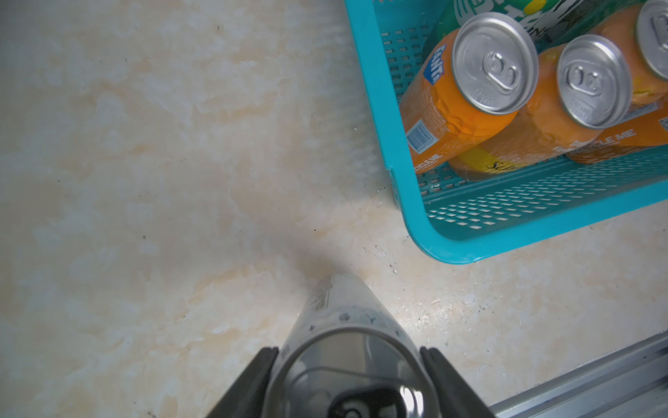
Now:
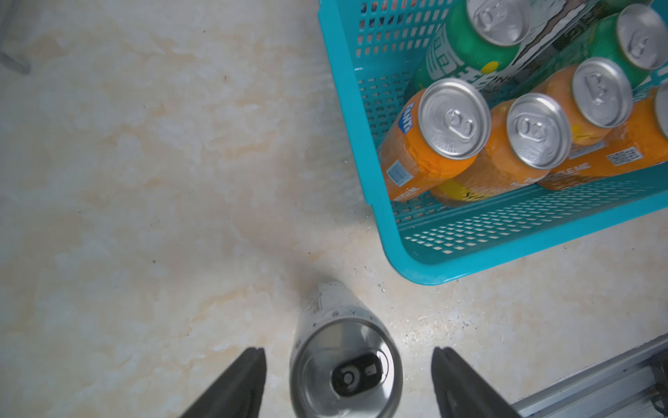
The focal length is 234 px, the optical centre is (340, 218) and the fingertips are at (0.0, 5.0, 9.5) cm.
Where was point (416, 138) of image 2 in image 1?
[448, 88]
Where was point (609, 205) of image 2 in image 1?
[649, 180]
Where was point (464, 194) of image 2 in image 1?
[490, 164]
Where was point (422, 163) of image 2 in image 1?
[452, 120]
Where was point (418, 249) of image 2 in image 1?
[441, 225]
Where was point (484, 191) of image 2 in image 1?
[516, 159]
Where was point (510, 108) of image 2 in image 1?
[561, 54]
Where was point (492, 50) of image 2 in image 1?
out of view
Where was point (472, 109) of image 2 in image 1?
[517, 53]
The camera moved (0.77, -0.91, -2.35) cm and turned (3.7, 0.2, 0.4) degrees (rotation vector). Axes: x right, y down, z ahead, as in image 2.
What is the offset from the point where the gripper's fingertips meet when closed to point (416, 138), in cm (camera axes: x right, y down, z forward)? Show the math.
Same point in image 1: (448, 88)
Lens distortion: small
Corrected for the turn = (448, 88) rotated by (-3.7, -0.2, -0.4) degrees = (443, 107)
Shift in y = 107 - 138 = -31 px
Pixels from centre = 107 - 218 = -111 px
Depth = (focal length × move down - pixels from centre × move ahead) / shift = (234 × (-0.91) - (-111) × (-2.35)) / (-31) = (-212.94 - 260.85) / (-31) = -473.79 / (-31) = 15.3 cm
Right of the camera ≈ 5.0 cm
Down from the camera ≈ -4.9 cm
From the fingertips = (right, down, depth) - fingertips = (5.0, -4.9, 15.3) - (0.0, 5.0, 9.5) = (5.0, -9.9, 5.8) cm
Would the fingertips close on that exact spot? no
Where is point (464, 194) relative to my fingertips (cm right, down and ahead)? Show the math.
Same point in image 1: (490, 164)
Lens distortion: small
Corrected for the turn = (490, 164) rotated by (-3.7, -0.2, -0.4) degrees = (487, 179)
Shift in x = 487 - 464 = 23 px
Pixels from centre = 487 - 340 = 147 px
Depth = (focal length × move right - pixels from centre × move ahead) / shift = (234 × 0.77 - 147 × (-2.35)) / 23 = (180.18 - (-345.45)) / 23 = 525.63 / 23 = 22.9 cm
Right of the camera = (x - centre x) × depth / focal length = (464 - 340) × 22.9 / 234 = 12.1 cm
Down from the camera = (y - centre y) × depth / focal length = (194 - 218) × 22.9 / 234 = -2.3 cm
From the fingertips = (right, down, depth) - fingertips = (12.1, -2.3, 22.9) - (0.0, 5.0, 9.5) = (12.1, -7.3, 13.4) cm
Would the fingertips close on that exact spot? no
